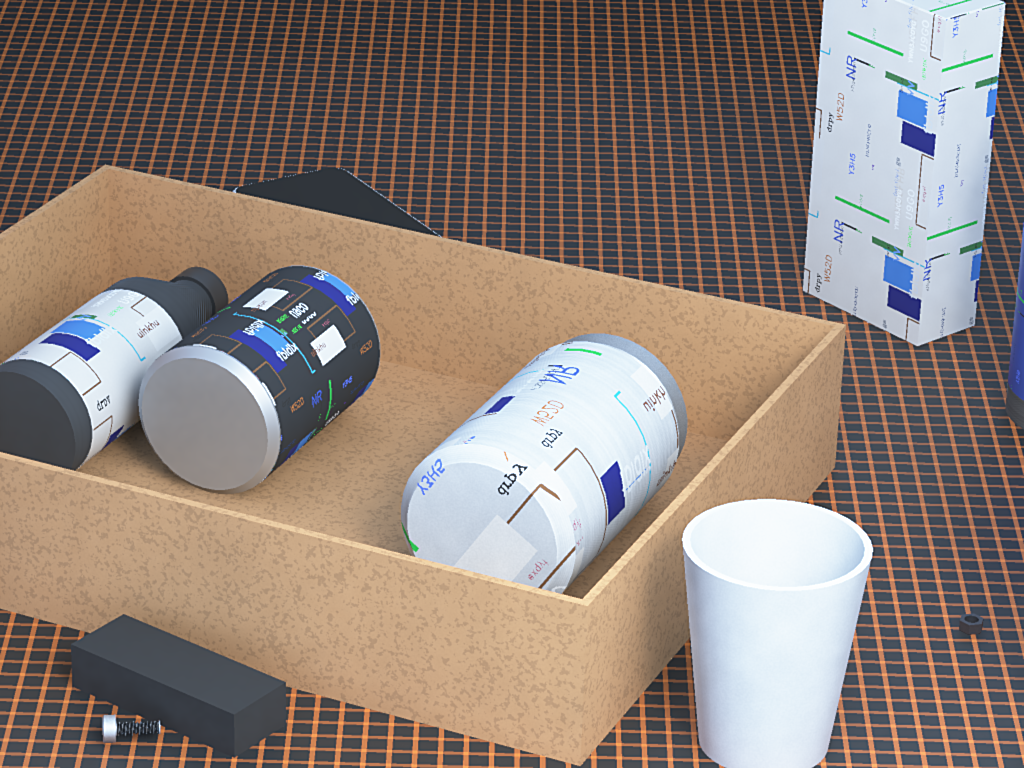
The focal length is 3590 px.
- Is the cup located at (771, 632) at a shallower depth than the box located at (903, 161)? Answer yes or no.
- yes
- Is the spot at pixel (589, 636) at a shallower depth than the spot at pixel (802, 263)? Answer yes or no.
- yes
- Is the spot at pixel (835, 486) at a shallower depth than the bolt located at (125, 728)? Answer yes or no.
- no
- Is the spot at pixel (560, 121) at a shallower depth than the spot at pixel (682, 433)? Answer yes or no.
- no
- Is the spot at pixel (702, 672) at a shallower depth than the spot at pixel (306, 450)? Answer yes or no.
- yes
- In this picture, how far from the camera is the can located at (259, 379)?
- about 1.63 meters
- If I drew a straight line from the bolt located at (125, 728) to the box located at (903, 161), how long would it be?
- about 0.55 meters
